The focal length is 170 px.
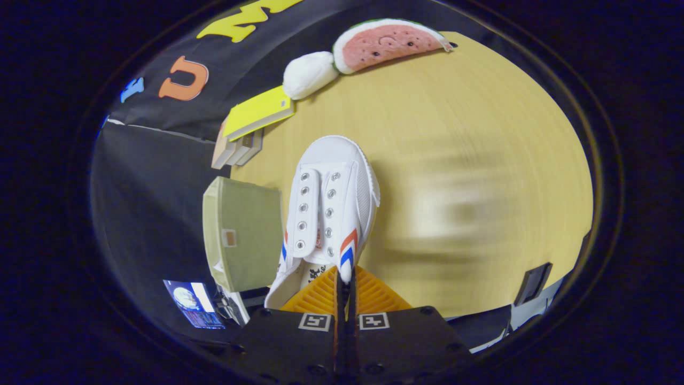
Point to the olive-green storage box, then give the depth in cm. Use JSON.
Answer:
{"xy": [243, 232], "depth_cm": 31.2}

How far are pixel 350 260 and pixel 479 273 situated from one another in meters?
0.196

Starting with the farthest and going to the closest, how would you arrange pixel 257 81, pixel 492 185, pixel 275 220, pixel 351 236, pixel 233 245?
1. pixel 257 81
2. pixel 275 220
3. pixel 233 245
4. pixel 492 185
5. pixel 351 236

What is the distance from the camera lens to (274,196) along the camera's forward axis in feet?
1.302

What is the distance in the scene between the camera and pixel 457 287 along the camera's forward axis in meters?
0.171

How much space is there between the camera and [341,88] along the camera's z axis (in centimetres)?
35.8

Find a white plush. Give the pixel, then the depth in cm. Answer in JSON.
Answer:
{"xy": [308, 73], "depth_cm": 30.7}

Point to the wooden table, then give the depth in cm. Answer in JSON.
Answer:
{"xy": [481, 160], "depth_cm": 18.1}

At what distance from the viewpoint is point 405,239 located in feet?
0.754

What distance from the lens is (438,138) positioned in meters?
0.219

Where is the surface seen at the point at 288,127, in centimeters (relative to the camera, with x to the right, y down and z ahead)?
(-17.5, -23.5, 45.6)

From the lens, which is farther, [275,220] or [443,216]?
[275,220]

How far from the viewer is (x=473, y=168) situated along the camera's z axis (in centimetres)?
18.8

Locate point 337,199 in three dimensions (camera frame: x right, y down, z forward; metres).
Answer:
(-0.008, 0.003, 0.144)

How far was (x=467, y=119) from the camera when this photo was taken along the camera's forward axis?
0.632 ft

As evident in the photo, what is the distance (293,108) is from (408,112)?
0.353 metres

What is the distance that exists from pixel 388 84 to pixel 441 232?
340 mm

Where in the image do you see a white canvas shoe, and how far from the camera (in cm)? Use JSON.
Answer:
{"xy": [326, 208], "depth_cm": 14.8}

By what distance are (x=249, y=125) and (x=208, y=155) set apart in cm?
65.8

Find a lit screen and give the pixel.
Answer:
[194, 303]

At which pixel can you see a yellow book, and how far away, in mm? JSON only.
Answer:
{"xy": [259, 111], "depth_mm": 431}

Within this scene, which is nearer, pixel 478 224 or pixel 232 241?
pixel 478 224

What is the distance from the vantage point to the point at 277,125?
49.6 cm
